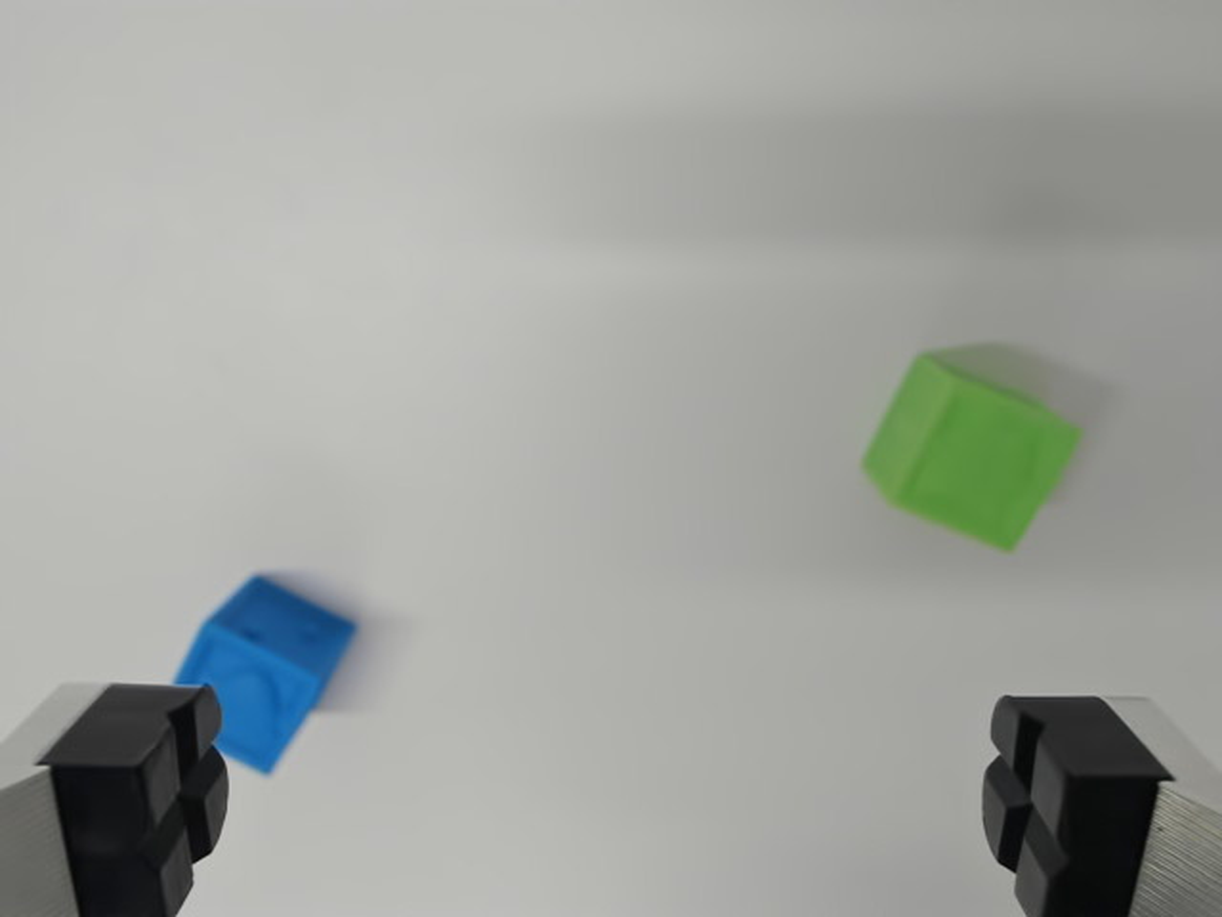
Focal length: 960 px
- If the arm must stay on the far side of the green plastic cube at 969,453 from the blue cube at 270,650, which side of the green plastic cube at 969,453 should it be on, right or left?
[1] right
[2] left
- 1
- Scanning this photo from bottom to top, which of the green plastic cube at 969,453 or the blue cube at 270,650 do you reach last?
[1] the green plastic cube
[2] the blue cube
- 1
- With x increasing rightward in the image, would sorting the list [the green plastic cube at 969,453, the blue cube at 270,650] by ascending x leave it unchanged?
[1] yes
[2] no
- 2
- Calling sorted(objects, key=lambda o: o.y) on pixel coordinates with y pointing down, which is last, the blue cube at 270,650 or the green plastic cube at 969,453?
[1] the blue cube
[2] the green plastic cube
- 1
